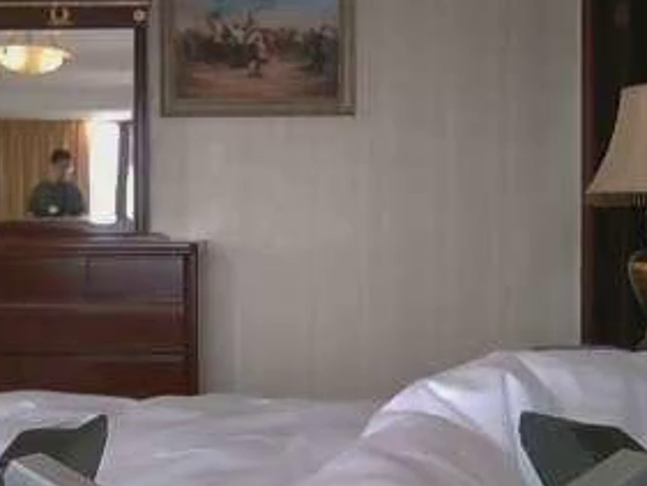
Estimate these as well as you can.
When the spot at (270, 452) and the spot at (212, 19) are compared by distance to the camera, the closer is the spot at (270, 452).
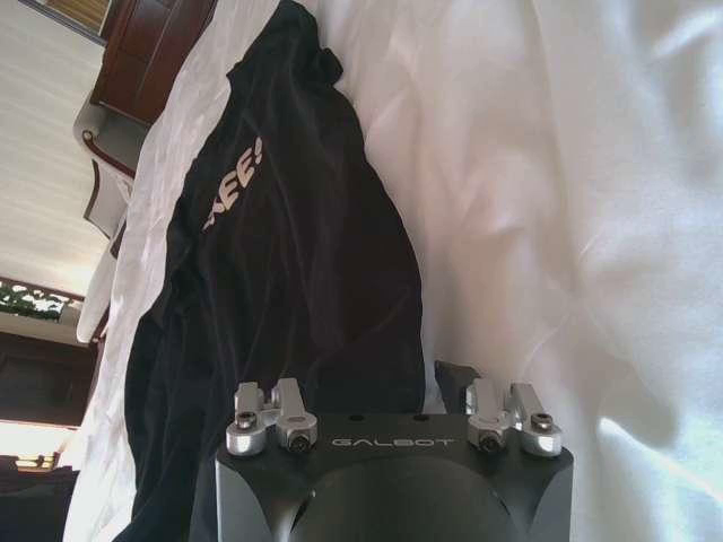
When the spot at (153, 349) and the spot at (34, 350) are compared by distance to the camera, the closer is the spot at (153, 349).
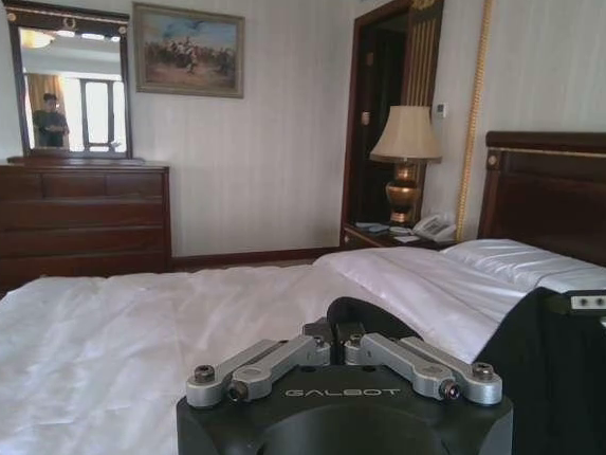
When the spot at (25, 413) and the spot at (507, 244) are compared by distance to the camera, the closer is the spot at (25, 413).
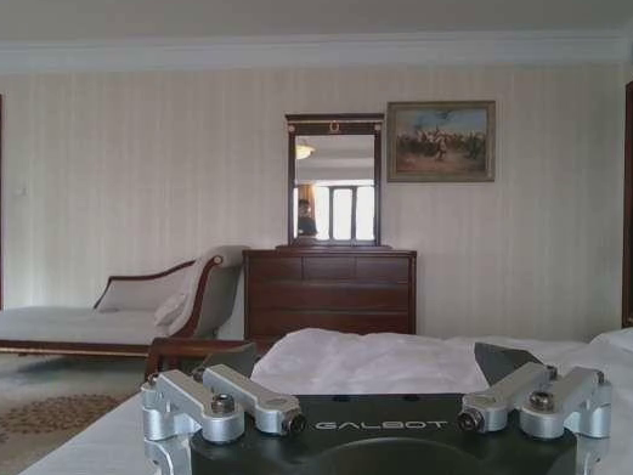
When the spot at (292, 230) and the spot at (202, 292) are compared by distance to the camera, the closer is the spot at (202, 292).
